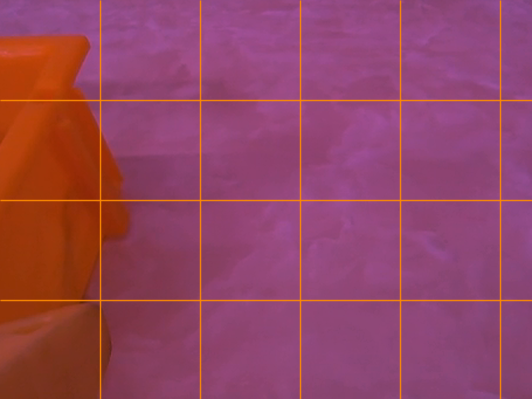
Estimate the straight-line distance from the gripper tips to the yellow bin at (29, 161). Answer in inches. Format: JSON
{"result_in": 3.9}
